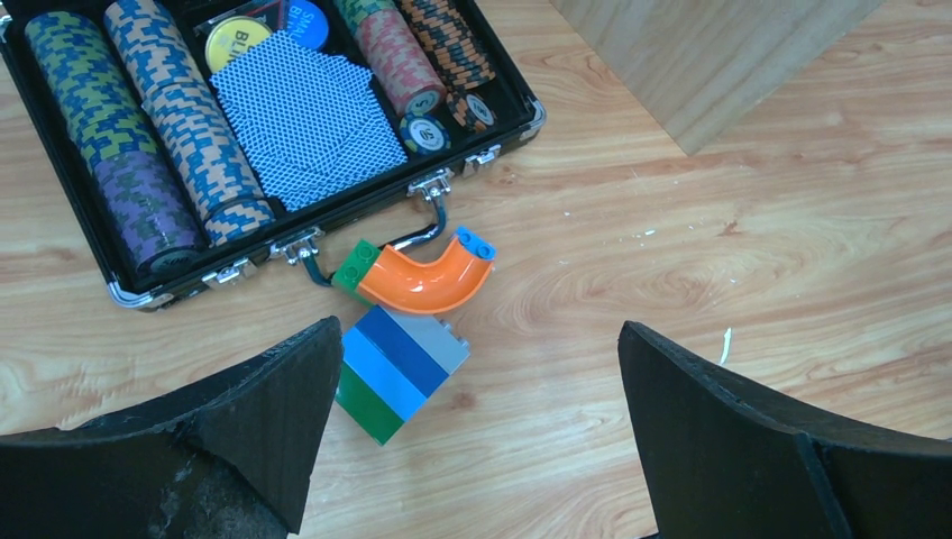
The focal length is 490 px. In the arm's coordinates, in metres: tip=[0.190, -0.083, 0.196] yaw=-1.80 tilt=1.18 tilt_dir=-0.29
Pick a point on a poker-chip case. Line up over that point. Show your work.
Poker-chip case: pixel (216, 268)
Where the gripper would land: (438, 373)
Error right in the image ≈ -0.134 m
Error up in the image ≈ 0.055 m
Image right, in the arm's axes = (cos(yaw), sin(yaw)) = (cos(-1.80), sin(-1.80)) = (-0.227, -0.974)
Image up, in the arm's axes = (-sin(yaw), cos(yaw)) = (0.974, -0.227)
Move = error right × image right + error up × image up = -0.134 × (-0.227, -0.974) + 0.055 × (0.974, -0.227) = (0.084, 0.118) m
Target = tip + move = (0.190, -0.083) + (0.084, 0.118) = (0.274, 0.035) m
Length of the move = √(0.084² + 0.118²) = 0.145 m
Lined up already (within 0.02 m)? 0.145 ≥ 0.02, so no
